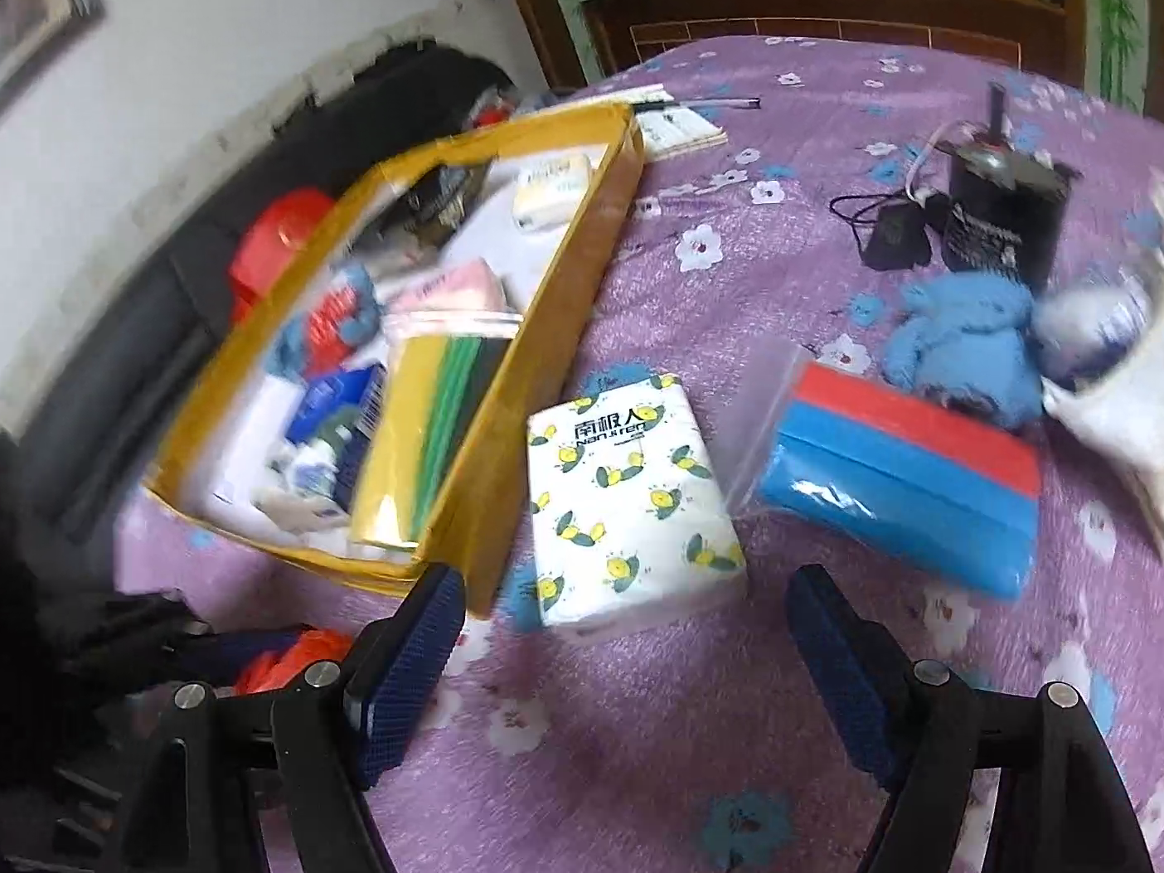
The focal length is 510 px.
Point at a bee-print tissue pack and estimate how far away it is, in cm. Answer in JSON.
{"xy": [630, 523], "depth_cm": 13.0}
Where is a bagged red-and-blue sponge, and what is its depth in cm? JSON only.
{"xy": [929, 486], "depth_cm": 11.2}
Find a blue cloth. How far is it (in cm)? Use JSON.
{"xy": [962, 351], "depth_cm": 12.1}
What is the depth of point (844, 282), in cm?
20.1
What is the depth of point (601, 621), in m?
0.121
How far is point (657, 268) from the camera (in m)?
0.229
